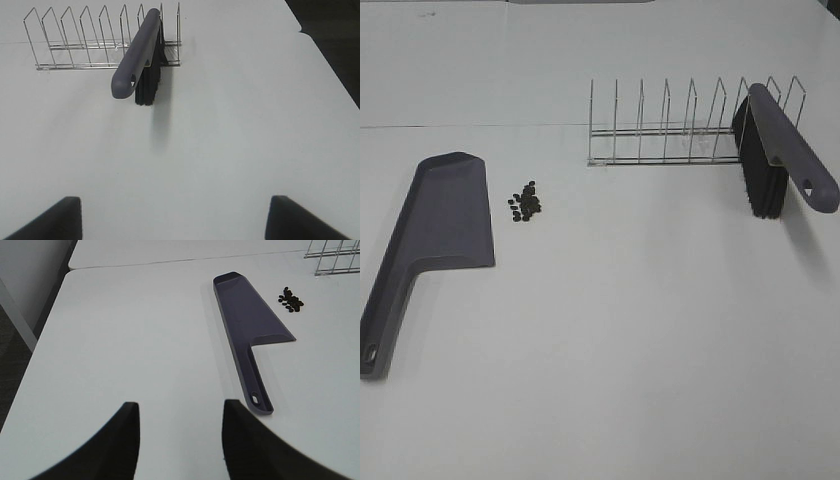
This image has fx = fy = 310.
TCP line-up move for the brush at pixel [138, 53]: left 1.8 inches, then up 1.0 inches
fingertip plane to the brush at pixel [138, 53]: 14.6 inches
